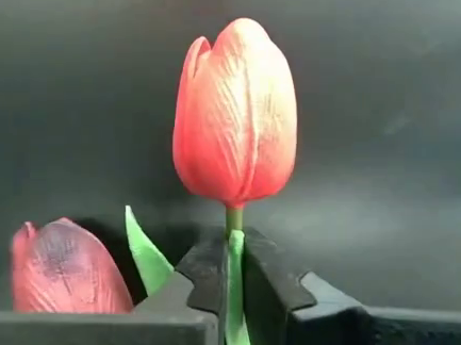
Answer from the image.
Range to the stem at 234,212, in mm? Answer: About 99 mm from the camera.
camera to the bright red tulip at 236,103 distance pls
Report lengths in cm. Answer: Roughly 8.7 cm from the viewpoint.
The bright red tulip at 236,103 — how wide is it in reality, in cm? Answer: Around 3.2 cm, I'd say.
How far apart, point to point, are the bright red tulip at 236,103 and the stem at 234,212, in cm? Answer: approx 3.1 cm
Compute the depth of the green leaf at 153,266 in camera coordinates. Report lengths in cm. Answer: About 11.8 cm from the camera.
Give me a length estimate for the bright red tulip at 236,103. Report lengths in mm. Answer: I'd guess 50 mm.
